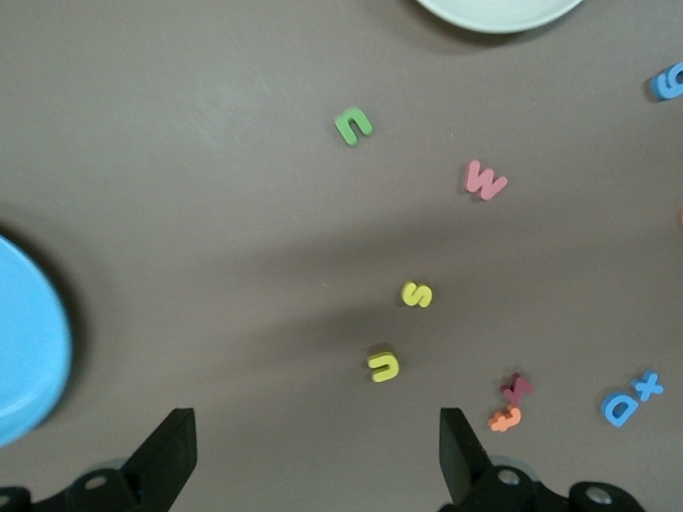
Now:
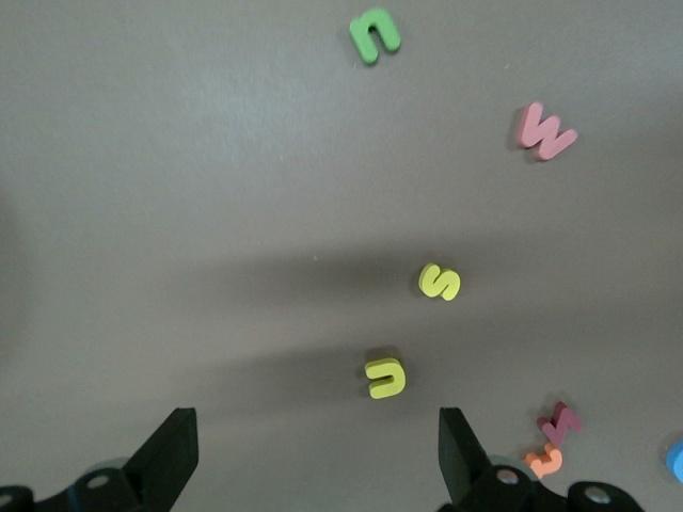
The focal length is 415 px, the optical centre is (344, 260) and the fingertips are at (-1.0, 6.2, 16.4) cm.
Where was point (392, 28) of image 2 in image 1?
[365, 120]
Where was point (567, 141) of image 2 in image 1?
[500, 185]
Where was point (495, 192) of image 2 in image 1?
[451, 225]
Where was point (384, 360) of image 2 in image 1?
[381, 353]
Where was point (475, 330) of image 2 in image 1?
[446, 326]
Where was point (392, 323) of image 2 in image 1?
[384, 326]
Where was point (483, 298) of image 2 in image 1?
[450, 303]
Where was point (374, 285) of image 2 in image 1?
[369, 300]
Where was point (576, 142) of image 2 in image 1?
[507, 185]
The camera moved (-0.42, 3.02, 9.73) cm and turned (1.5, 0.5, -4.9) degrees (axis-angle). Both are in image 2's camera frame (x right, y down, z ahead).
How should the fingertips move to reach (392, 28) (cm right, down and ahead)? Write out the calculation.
Same point in image 1: (365, 120)
Lens distortion: small
Without the rotation = (365, 120) rotated by (-1.5, -0.5, 4.9) degrees = (373, 134)
Parallax in y = 134 - 28 = 106 px
Pixels from centre = 134 - 260 = -126 px
Depth = (focal length · move down - pixels from centre · move ahead) / parallax = (415 · 3.02 - (-126) · 9.73) / 106 = (1253.3 - (-1225.98)) / 106 = 2479.28 / 106 = 23.4 cm
Right of the camera ≈ 2.7 cm
Down from the camera ≈ -13.3 cm
From the fingertips = (right, down, depth) - fingertips = (2.7, -13.3, 23.4) - (-1.0, 6.2, 16.4) = (3.7, -19.5, 7.0) cm
Between the fingers? no
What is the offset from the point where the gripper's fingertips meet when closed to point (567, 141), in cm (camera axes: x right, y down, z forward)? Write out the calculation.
Same point in image 1: (500, 185)
Lens distortion: small
Without the rotation = (500, 185) rotated by (-1.5, -0.5, 4.9) degrees = (501, 210)
Parallax in y = 210 - 141 = 69 px
Pixels from centre = 210 - 260 = -50 px
Depth = (focal length · move down - pixels from centre · move ahead) / parallax = (415 · 3.02 - (-50) · 9.73) / 69 = (1253.3 - (-486.5)) / 69 = 1739.8 / 69 = 25.2 cm
Right of the camera = (x - centre x) · depth / focal length = (567 - 344) · 25.2 / 415 = 13.5 cm
Down from the camera = (y - centre y) · depth / focal length = (141 - 260) · 25.2 / 415 = -7.2 cm
From the fingertips = (right, down, depth) - fingertips = (13.5, -7.2, 25.2) - (-1.0, 6.2, 16.4) = (14.5, -13.4, 8.8) cm
Between the fingers? no
